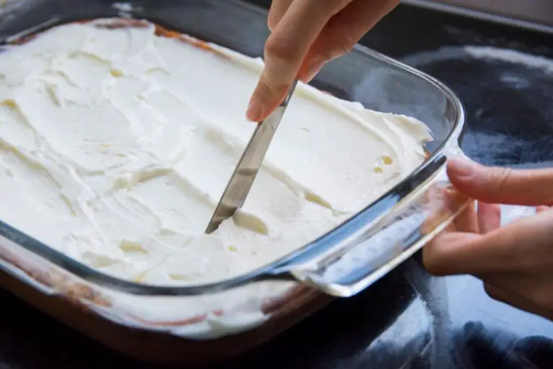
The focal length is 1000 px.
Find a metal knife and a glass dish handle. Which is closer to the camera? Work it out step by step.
Metal knife: at (248, 166), depth: about 56.1 cm
Glass dish handle: at (384, 241), depth: about 50.9 cm
Comparison: 50.9 < 56.1
Answer: glass dish handle
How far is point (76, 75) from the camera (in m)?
0.685
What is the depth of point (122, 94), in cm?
67.0
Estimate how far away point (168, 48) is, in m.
0.727
